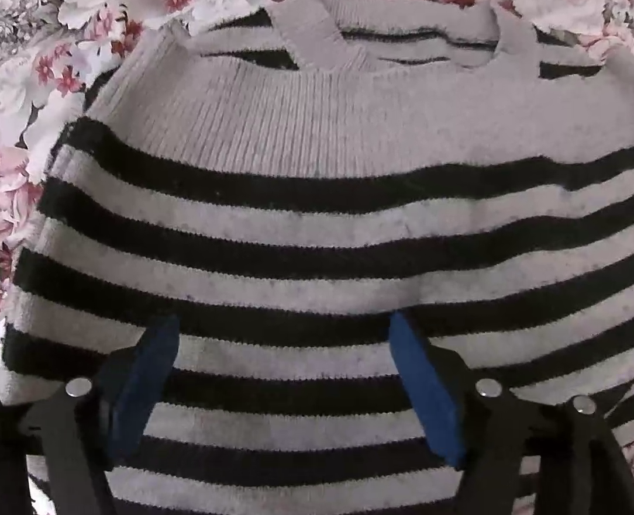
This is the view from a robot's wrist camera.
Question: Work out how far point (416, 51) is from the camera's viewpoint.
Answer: Close to 15.8 centimeters.

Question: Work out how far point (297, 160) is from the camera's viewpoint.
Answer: Close to 14.6 centimeters.

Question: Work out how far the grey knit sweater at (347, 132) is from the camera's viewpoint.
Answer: Close to 14.9 centimeters.

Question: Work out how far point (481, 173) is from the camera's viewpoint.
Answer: Close to 14.0 centimeters.

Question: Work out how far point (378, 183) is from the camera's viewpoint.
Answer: Close to 14.2 centimeters.

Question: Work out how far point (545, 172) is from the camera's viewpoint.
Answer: Close to 14.5 centimeters.

